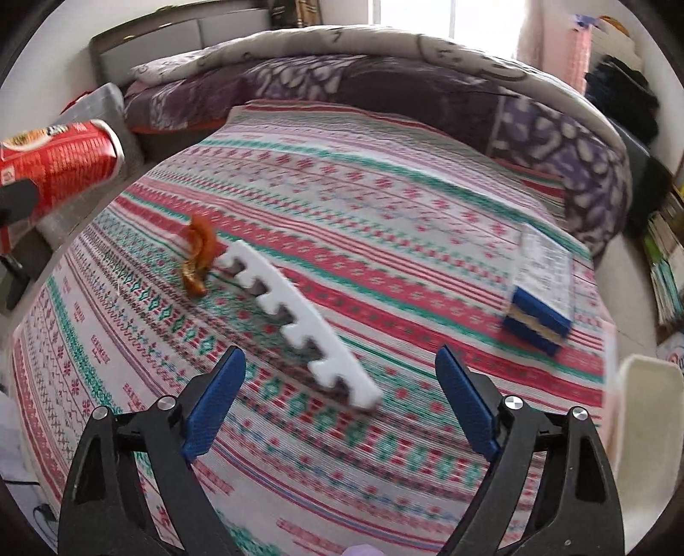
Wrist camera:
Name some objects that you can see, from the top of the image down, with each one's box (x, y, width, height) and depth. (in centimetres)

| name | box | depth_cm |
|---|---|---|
| bed | [8, 27, 623, 528] | 23.6 |
| orange plastic object | [181, 215, 37, 82] | 18.8 |
| blue and white box | [504, 225, 70, 131] | 13.4 |

